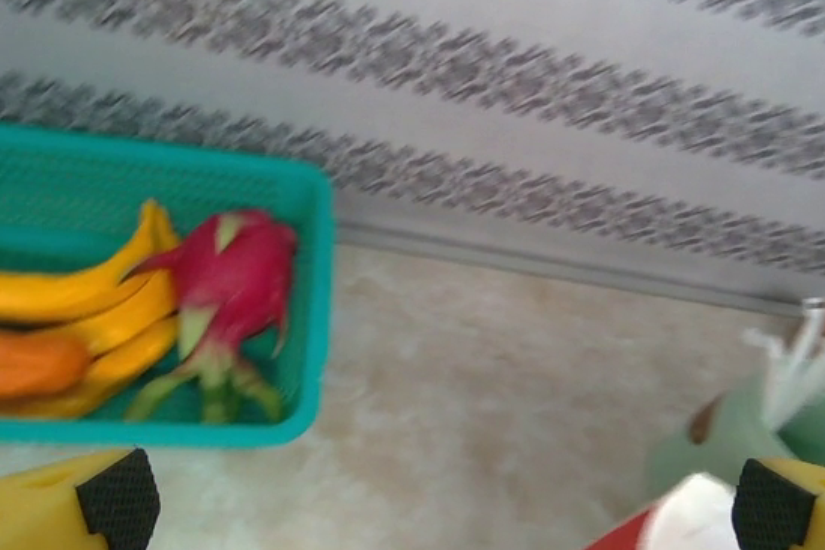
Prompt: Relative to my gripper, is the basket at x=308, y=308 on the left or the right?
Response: left

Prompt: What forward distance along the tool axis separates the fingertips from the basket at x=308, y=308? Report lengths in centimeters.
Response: 31.9 centimeters

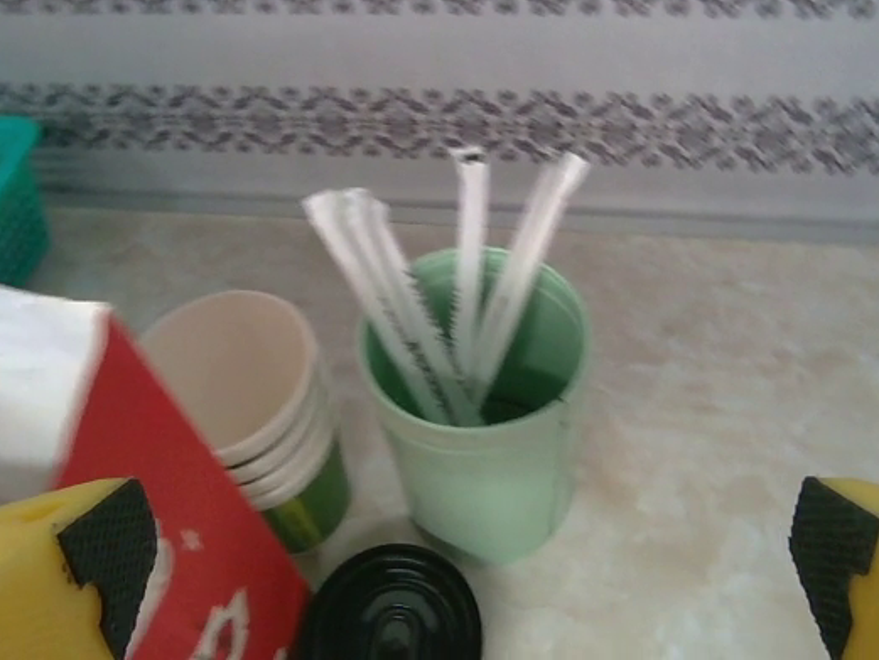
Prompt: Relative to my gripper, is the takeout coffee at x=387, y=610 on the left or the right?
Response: left

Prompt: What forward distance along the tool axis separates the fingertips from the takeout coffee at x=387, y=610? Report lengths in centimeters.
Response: 16.1 centimeters

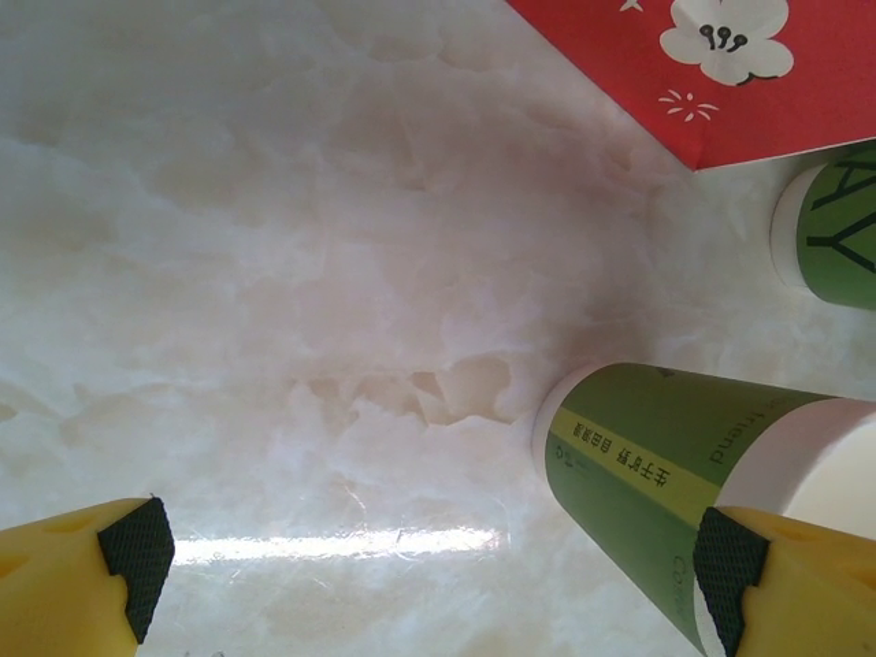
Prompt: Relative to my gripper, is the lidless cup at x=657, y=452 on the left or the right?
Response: right

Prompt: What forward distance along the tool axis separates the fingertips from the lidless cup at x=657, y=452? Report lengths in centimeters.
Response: 4.9 centimeters

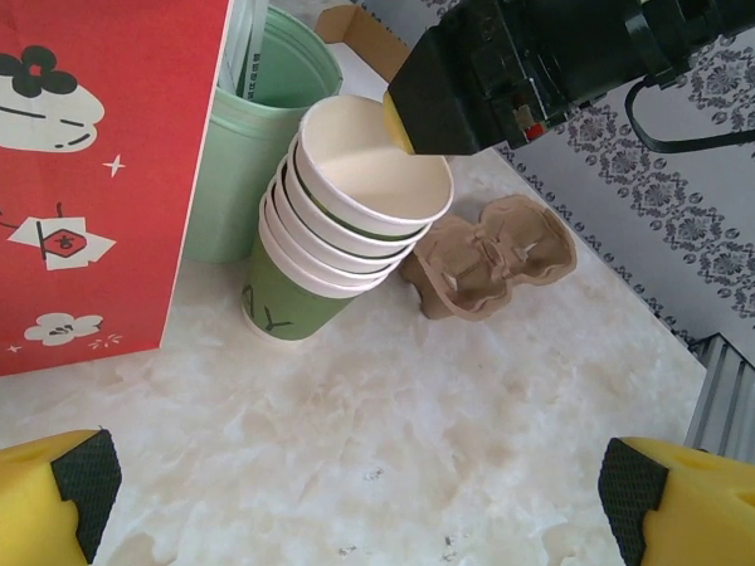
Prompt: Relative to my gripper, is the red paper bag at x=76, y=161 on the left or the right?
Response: left

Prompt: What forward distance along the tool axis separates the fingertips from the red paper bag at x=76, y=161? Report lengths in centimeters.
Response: 10.7 centimeters

